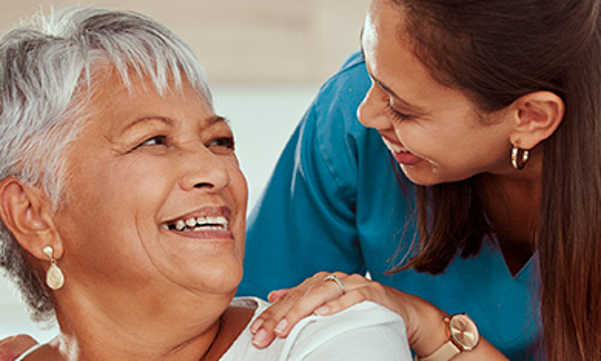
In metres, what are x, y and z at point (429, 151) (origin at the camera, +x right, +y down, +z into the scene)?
(0.14, -0.03, 1.26)

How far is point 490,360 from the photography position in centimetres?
127

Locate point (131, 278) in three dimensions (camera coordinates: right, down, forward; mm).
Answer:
(-179, 104, 1184)

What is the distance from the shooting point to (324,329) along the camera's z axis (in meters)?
1.08

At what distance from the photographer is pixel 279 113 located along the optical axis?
411 cm

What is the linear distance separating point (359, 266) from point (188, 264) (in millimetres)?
521

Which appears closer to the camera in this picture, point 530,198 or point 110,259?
point 110,259

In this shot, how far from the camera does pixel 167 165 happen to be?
1.19m

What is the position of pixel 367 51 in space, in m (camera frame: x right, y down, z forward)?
(0.08, -0.15, 1.29)

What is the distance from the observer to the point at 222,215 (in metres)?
1.22

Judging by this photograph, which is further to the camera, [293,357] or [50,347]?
[50,347]

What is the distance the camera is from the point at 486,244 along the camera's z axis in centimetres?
147

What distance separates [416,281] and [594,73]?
0.44 metres

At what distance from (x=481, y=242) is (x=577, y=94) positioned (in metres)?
0.31

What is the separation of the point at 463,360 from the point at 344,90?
0.45 m

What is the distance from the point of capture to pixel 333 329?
1.07 metres

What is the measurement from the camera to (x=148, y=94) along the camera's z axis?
121 cm

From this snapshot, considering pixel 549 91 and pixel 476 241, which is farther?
pixel 476 241

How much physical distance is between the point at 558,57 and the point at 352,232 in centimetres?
49

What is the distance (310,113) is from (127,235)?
1.62 feet

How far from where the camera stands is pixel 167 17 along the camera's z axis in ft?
12.5
